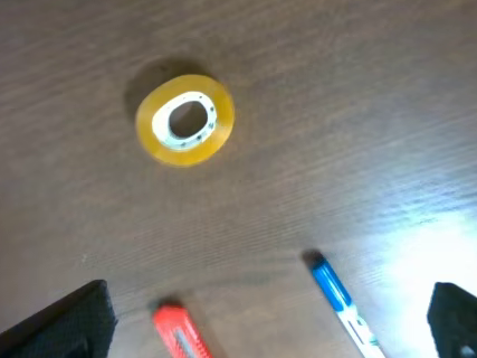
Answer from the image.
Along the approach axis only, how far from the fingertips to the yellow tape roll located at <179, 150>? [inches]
around 5.2 in
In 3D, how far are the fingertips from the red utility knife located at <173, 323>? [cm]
around 19.9 cm
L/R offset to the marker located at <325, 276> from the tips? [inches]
1.4 in to the right
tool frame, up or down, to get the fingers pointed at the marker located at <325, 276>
down
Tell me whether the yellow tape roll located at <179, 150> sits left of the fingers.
yes
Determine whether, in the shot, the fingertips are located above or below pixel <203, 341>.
above
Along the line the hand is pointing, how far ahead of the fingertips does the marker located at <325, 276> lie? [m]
around 0.127 m
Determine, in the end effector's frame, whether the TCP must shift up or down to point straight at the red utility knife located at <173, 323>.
down
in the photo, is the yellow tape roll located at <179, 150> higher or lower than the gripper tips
higher
